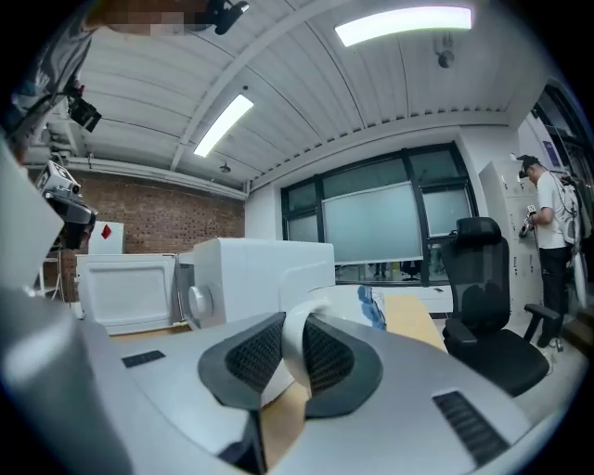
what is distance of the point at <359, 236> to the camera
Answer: 7.7 ft or so.
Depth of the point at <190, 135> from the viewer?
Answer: Close to 4.8 ft.
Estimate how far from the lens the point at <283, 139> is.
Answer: The camera is 6.9 ft from the point at <283, 139>.
